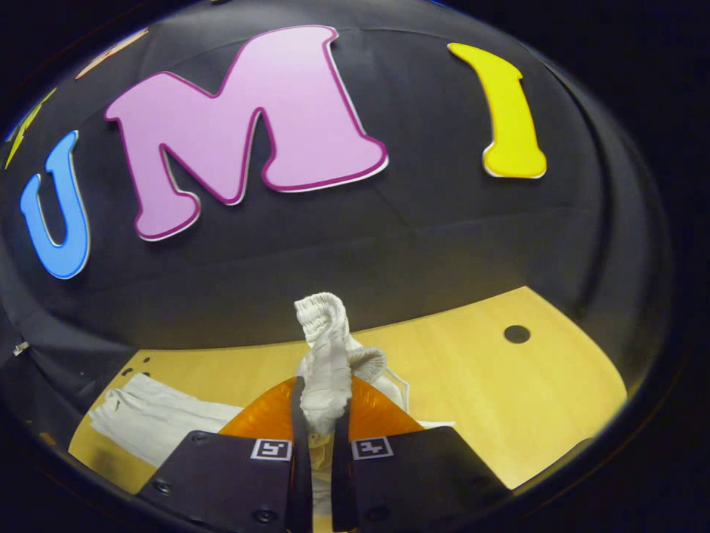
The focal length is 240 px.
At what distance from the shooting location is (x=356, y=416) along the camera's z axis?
8.2 centimetres

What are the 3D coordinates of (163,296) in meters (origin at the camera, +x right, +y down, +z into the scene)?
(-0.361, 0.064, 0.345)

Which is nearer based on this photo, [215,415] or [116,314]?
[215,415]

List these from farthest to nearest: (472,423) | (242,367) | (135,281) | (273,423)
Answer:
(242,367)
(135,281)
(472,423)
(273,423)

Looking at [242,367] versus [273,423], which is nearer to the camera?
[273,423]

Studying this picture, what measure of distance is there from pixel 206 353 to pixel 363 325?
37.9 cm

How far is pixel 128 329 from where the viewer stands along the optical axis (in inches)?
14.85

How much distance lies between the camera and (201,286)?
0.350 m

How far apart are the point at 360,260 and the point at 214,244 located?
23.1 cm

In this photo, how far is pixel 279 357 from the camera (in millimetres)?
432

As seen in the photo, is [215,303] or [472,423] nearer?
[472,423]

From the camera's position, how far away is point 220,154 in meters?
0.240

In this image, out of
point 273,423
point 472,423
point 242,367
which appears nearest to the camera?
point 273,423

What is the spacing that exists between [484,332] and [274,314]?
0.412 metres

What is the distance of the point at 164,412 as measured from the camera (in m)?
0.258

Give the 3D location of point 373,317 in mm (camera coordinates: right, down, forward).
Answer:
(38, 113, 463)

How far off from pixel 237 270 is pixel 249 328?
0.159 m

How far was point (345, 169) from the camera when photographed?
0.946 feet

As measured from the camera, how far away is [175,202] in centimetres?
25.7

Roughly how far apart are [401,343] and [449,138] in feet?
1.325

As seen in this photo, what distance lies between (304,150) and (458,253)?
315mm

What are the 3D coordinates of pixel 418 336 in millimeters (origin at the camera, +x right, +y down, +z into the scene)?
(130, 153, 440)

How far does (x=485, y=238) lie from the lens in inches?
15.41
